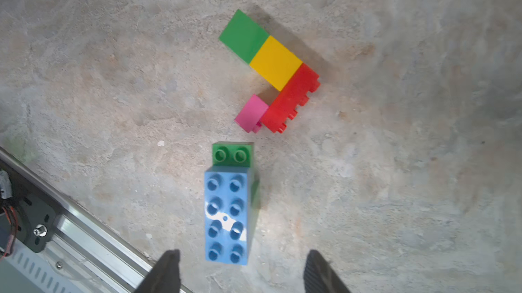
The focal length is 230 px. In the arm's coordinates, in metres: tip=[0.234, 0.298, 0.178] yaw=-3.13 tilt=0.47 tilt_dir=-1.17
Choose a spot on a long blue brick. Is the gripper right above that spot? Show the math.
Long blue brick: pixel (227, 216)
Where the gripper would land: (271, 170)
Error right in the picture ≈ -0.024 m
Error up in the picture ≈ -0.012 m
Picture right, in the arm's axes = (cos(yaw), sin(yaw)) = (cos(-3.13), sin(-3.13)) = (-1.000, -0.012)
Picture up, in the arm's axes = (-sin(yaw), cos(yaw)) = (0.012, -1.000)
Move = error right × picture right + error up × picture up = -0.024 × (-1.000, -0.012) + (-0.012) × (0.012, -1.000) = (0.024, 0.012) m
New position = tip + move = (0.234, 0.298) + (0.024, 0.012) = (0.258, 0.310) m
Length of the move = √(0.024² + 0.012²) = 0.027 m
Lined up (within 0.02 m)? 0.027 ≥ 0.02, so no
